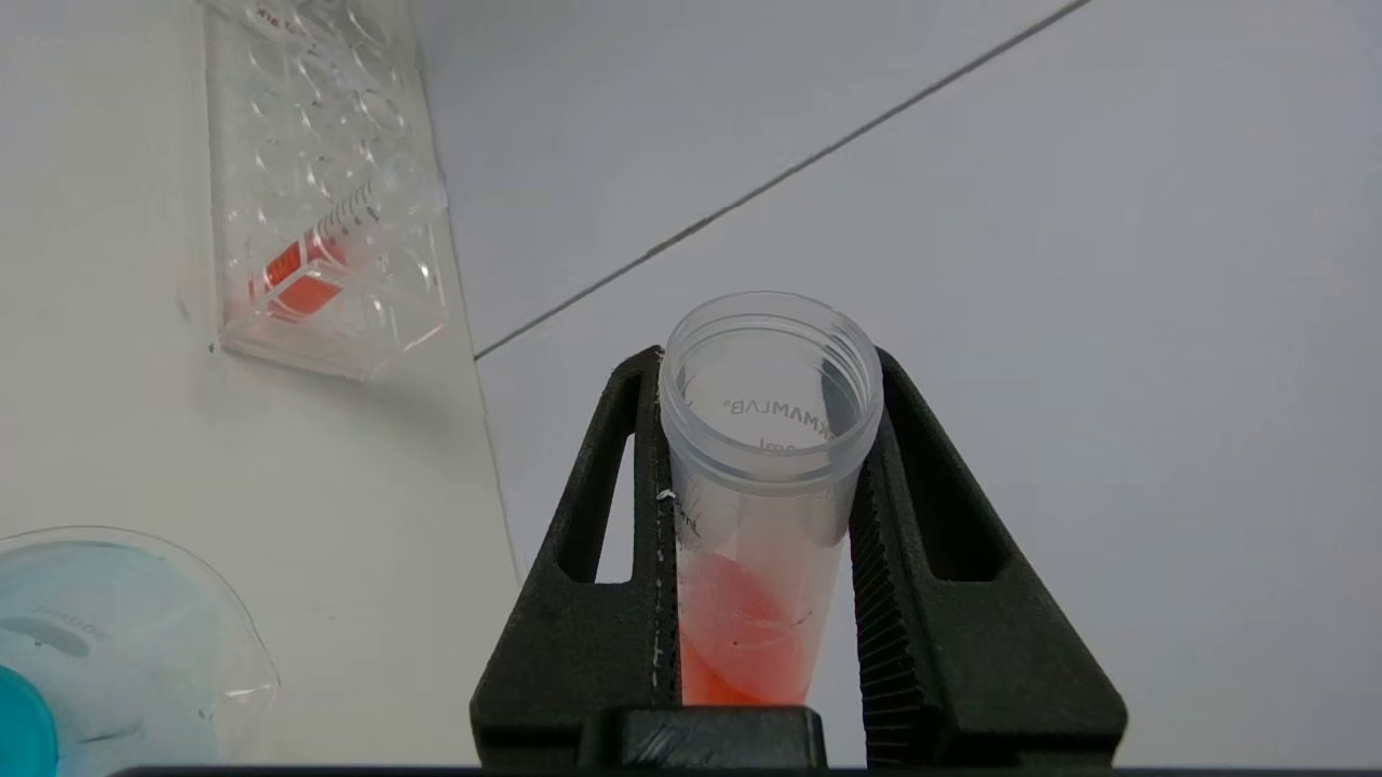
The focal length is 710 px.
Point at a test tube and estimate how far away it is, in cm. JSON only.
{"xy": [395, 203], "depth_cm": 30.9}
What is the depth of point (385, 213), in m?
0.310
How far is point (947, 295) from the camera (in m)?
0.351
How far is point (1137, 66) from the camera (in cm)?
32.8
